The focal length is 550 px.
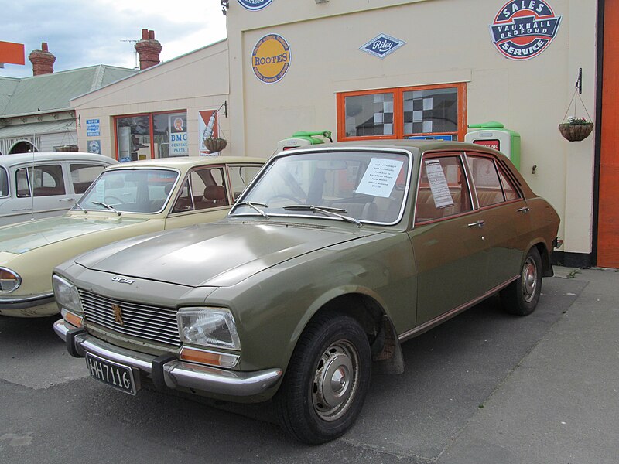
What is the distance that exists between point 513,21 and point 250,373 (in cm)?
667

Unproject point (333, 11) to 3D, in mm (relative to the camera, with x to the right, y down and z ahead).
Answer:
(375, -3509, 8719)

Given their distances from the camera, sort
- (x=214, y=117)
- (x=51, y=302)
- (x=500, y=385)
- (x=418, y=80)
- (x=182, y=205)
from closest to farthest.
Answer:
(x=500, y=385), (x=51, y=302), (x=182, y=205), (x=418, y=80), (x=214, y=117)

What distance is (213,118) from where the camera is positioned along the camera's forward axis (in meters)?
10.3

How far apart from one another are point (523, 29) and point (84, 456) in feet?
23.5

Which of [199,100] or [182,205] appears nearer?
[182,205]

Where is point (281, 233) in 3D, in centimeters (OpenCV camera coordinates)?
(-18, 1, 352)

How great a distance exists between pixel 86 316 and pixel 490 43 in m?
6.56

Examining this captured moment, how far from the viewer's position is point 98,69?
703 inches

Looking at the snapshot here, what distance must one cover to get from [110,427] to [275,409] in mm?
1125

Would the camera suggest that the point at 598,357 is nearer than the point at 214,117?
Yes

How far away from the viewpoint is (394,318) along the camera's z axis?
11.1 ft

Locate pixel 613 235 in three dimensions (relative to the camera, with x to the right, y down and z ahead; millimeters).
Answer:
(3956, 45, 7133)

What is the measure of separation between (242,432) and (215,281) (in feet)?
3.38

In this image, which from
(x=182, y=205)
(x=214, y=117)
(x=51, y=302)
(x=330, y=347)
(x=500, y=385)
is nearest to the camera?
(x=330, y=347)

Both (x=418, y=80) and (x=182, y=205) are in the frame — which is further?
(x=418, y=80)

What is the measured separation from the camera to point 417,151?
3.90 meters

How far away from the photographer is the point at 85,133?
12.4m

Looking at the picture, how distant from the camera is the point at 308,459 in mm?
2869

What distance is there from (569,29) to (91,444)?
714cm

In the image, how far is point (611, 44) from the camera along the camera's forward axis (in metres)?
6.91

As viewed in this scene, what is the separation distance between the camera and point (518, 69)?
744 cm

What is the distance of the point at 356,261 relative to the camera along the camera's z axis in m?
3.16
